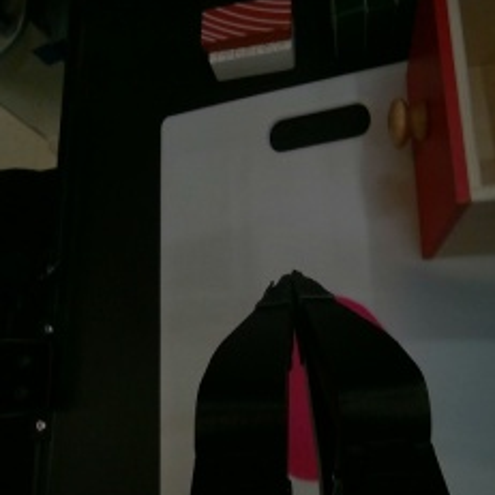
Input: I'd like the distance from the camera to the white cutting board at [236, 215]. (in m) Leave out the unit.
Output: 0.26
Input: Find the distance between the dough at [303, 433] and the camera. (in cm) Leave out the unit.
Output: 22
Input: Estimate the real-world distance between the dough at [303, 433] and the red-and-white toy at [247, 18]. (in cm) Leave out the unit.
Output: 23
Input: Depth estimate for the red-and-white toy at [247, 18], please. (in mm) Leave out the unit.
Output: 255
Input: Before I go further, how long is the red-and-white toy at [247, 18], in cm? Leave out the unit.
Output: 7
